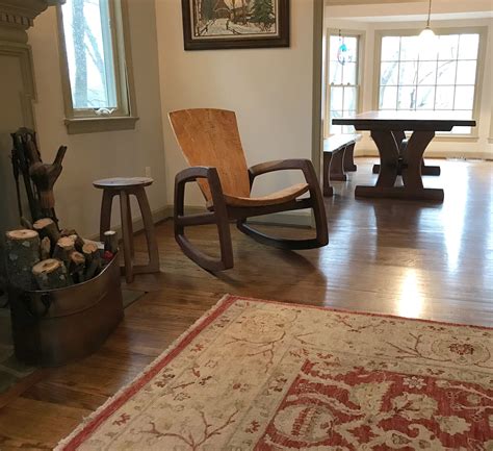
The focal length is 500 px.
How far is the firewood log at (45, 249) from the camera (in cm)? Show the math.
Endpoints: (45, 237), (45, 259)
Real size ~ 8.4 cm
Apparent size = 259 - 237 = 22 px
Depth = focal length * real size / apparent size = 500 * 8.4 / 22 = 190.9 cm
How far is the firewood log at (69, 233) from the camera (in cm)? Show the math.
Endpoints: (60, 233), (76, 231)
Real size ~ 6.8 cm
Apparent size = sqrt((76 - 60)**2 + (233 - 231)**2) = 16 px
Depth = focal length * real size / apparent size = 500 * 6.8 / 16 = 212.5 cm
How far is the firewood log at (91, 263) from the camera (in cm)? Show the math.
Endpoints: (87, 240), (91, 278)
Real size ~ 15.5 cm
Apparent size = sqrt((91 - 87)**2 + (278 - 240)**2) = 38 px
Depth = focal length * real size / apparent size = 500 * 15.5 / 38 = 203.9 cm
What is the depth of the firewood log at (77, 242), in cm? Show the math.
Endpoints: (73, 232), (82, 252)
Real size ~ 8.7 cm
Apparent size = sqrt((82 - 73)**2 + (252 - 232)**2) = 22 px
Depth = focal length * real size / apparent size = 500 * 8.7 / 22 = 197.7 cm
